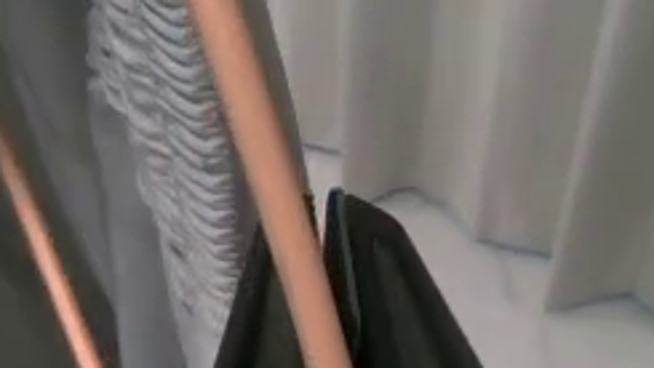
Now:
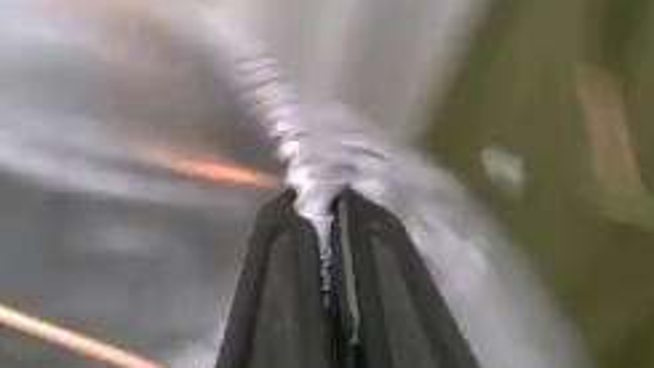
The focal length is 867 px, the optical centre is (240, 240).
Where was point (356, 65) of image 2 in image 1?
[642, 43]
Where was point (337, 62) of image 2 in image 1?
[620, 42]
